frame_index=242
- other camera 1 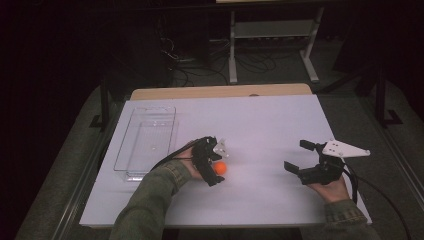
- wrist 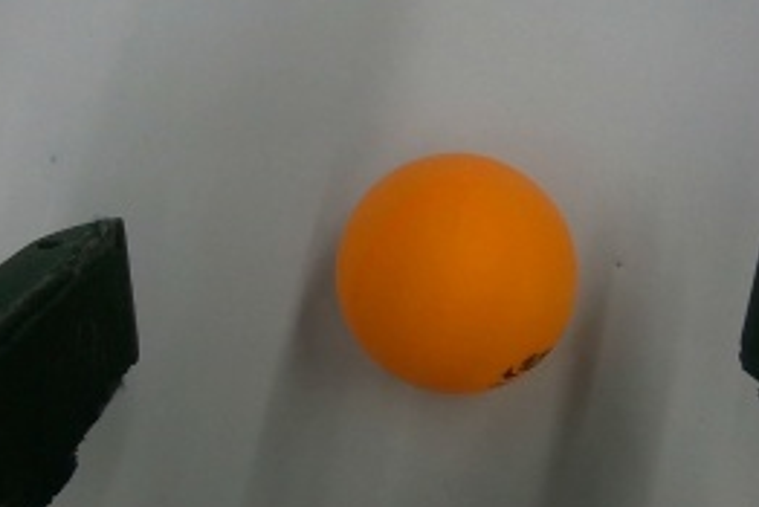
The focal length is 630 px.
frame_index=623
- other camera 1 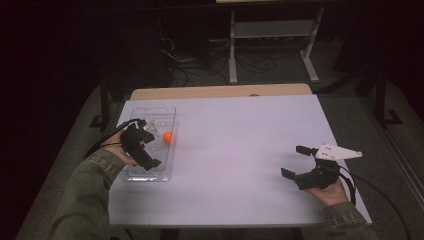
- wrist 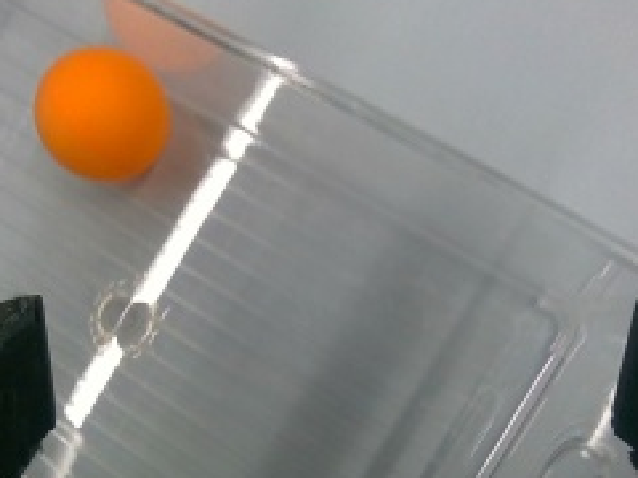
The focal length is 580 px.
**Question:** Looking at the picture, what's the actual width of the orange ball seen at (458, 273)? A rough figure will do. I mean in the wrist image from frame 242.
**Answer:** Something like 4 cm.

